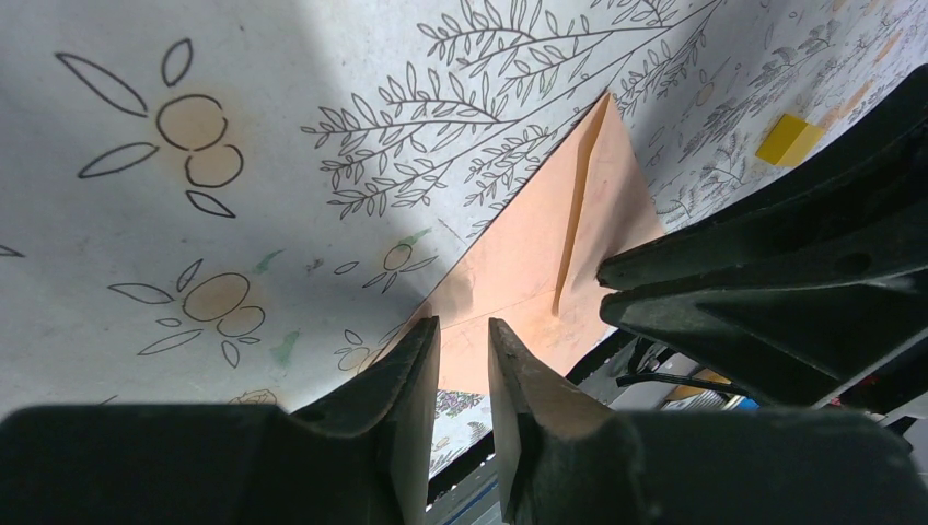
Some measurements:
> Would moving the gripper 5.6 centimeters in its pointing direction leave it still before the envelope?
no
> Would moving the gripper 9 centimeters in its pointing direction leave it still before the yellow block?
yes
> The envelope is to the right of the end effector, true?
yes
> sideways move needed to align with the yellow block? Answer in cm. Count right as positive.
+17.3
